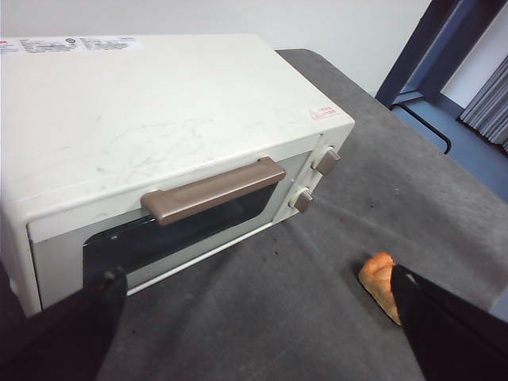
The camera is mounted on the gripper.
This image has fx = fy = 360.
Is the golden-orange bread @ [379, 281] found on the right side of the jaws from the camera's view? yep
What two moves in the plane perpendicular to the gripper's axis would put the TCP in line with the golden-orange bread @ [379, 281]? right by 0.165 m, then down by 0.224 m
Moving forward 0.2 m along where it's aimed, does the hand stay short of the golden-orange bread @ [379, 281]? yep
